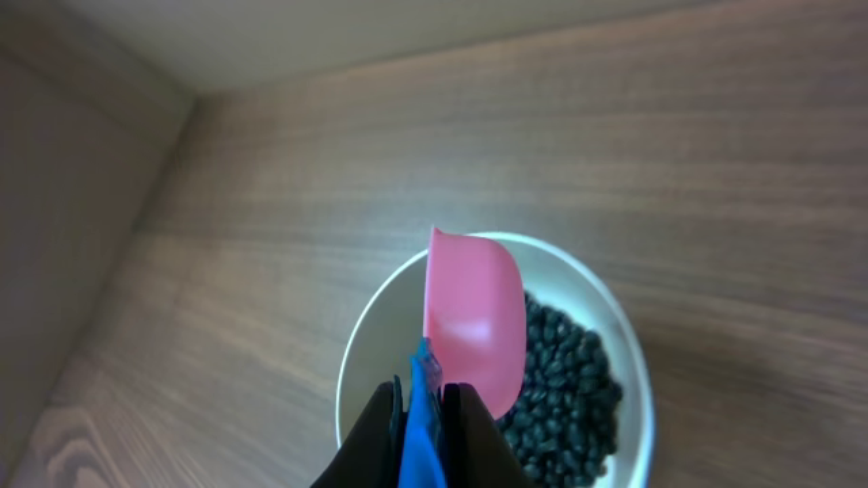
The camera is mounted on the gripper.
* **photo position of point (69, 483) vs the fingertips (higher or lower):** lower
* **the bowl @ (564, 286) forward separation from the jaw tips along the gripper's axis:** 137 millimeters
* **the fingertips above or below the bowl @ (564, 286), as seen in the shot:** below
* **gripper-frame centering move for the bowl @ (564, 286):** right by 73 millimeters, down by 50 millimeters
